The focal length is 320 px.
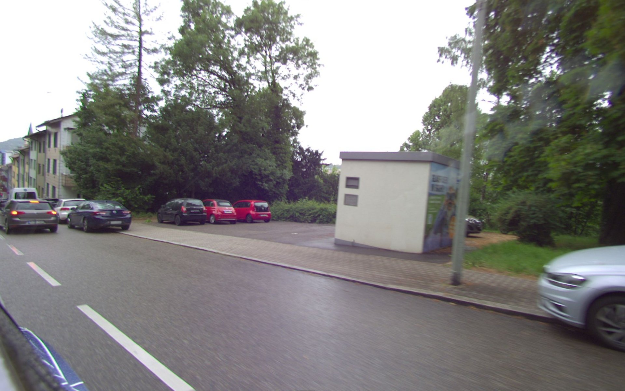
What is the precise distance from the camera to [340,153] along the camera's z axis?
10.8m

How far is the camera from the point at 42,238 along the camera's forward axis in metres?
12.5

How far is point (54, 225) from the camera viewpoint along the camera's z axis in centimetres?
1334

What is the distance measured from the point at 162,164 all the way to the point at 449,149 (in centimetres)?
1984

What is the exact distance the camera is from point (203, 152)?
26290 mm

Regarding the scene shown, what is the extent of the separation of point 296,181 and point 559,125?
25.5 meters

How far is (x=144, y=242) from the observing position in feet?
39.4

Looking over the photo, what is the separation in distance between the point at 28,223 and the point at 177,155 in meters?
10.2

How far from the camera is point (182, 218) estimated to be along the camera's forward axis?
17.7 meters

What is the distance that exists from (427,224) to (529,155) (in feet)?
18.3

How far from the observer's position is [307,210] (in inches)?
919

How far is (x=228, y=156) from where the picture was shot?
24205 millimetres

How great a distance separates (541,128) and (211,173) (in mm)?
18571

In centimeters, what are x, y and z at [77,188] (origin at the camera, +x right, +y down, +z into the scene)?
(-2070, -50, 2923)

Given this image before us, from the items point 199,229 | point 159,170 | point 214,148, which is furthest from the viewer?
point 214,148

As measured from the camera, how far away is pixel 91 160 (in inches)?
959

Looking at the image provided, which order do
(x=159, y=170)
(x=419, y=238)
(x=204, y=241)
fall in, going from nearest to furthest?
1. (x=419, y=238)
2. (x=204, y=241)
3. (x=159, y=170)

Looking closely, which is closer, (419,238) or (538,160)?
(419,238)

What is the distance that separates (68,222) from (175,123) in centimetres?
971

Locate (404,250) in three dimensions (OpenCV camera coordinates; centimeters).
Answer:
(277, 156, 929)

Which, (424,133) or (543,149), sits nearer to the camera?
(543,149)

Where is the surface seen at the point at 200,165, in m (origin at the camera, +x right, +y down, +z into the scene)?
(-7.86, -2.07, 23.69)

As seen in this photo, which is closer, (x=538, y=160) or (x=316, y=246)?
(x=316, y=246)
